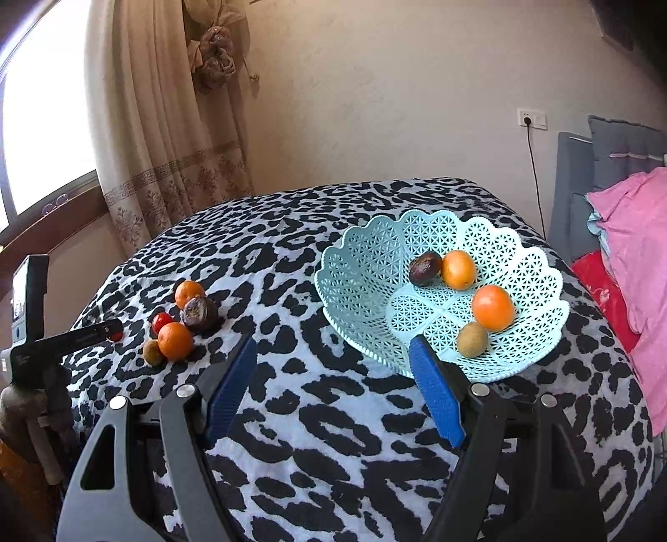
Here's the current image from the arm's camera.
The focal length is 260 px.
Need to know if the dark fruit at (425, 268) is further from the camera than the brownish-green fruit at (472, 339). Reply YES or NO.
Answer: YES
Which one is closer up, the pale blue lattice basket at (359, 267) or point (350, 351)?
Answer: point (350, 351)
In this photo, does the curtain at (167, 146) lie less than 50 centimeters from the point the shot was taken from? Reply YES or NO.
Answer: NO
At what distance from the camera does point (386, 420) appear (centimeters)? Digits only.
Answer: 15.2
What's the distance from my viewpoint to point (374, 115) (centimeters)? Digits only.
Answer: 102.7
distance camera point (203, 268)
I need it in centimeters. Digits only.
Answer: 35.9
